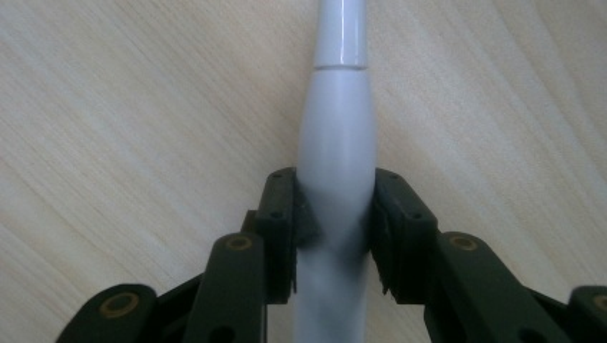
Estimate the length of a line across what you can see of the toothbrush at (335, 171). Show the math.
Real size ≈ 2.2 cm
Edges: (296, 171), (374, 171)
Size in pixels = 374 - 296 = 78 px
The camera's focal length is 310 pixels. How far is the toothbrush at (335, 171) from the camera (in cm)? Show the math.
Distance = focal length × real size / size in pixels = 310 × 2.2 / 78 = 8.7 cm
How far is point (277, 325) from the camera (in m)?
0.118
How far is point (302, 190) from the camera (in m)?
0.091
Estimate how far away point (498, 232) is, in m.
0.120
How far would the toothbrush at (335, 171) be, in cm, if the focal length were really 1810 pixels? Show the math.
Distance = focal length × real size / size in pixels = 1810 × 2.2 / 78 = 51.1 cm
